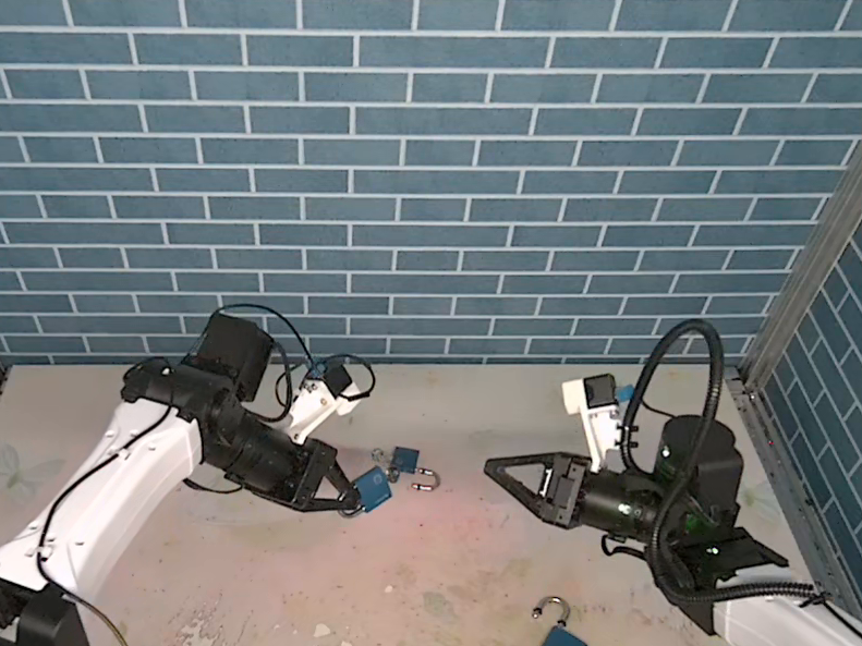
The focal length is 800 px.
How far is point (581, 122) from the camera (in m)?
0.959
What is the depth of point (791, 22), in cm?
87.6
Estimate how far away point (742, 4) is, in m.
0.862
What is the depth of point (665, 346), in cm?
69.4
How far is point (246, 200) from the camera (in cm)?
104.1
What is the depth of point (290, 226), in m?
1.070
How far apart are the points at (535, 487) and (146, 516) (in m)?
0.658
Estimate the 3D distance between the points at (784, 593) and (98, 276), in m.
0.931
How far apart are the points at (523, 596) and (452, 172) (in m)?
0.538
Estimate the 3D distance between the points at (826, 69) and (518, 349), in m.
0.520
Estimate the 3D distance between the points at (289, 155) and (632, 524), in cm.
60.2
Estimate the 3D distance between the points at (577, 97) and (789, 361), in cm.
55.7
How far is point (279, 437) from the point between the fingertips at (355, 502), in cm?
12.1
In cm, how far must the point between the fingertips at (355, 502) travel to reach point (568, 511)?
21.2
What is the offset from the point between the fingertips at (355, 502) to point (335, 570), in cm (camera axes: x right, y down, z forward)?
-2.3, 10.0, 19.9
